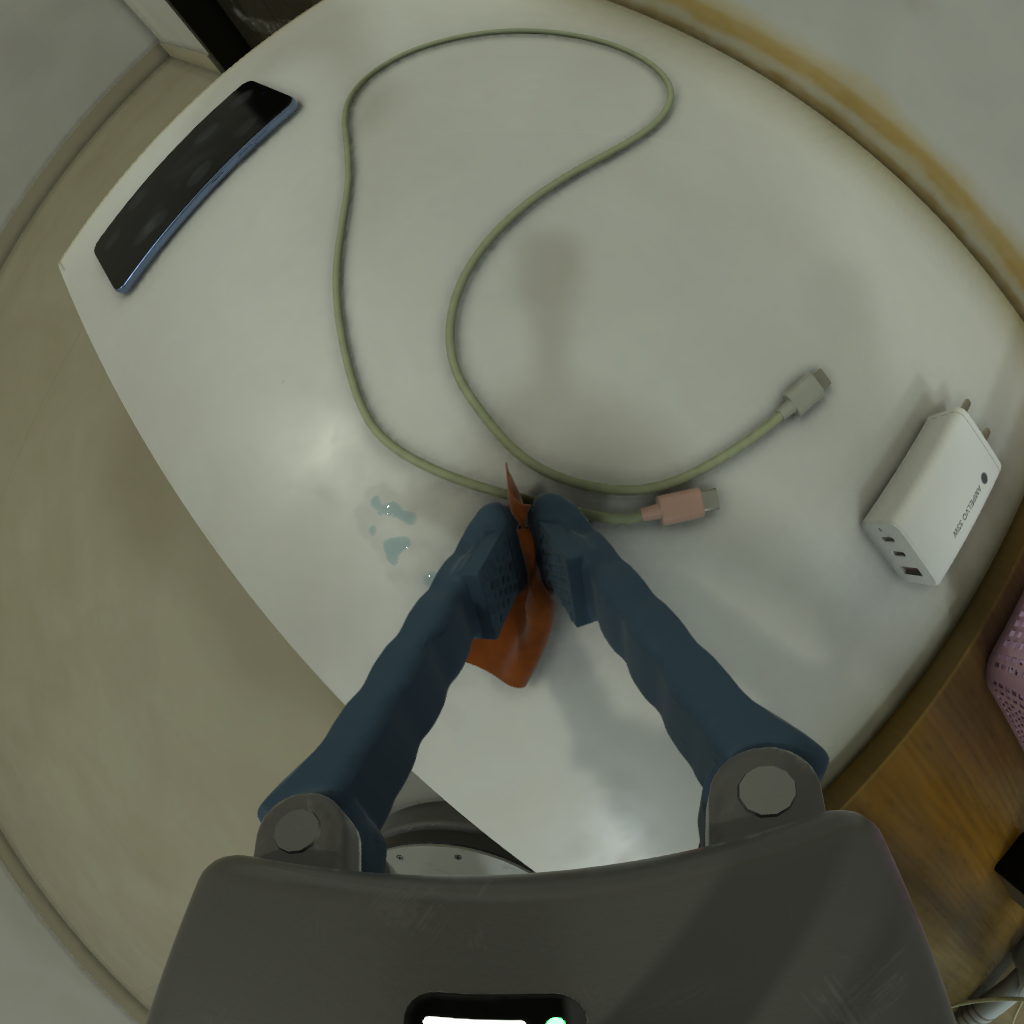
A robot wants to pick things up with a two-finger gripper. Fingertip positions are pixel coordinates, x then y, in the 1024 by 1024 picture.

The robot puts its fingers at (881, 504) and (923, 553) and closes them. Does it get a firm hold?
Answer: No

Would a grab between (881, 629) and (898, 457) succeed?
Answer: No

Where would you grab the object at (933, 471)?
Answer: [[840, 465], [952, 585]]

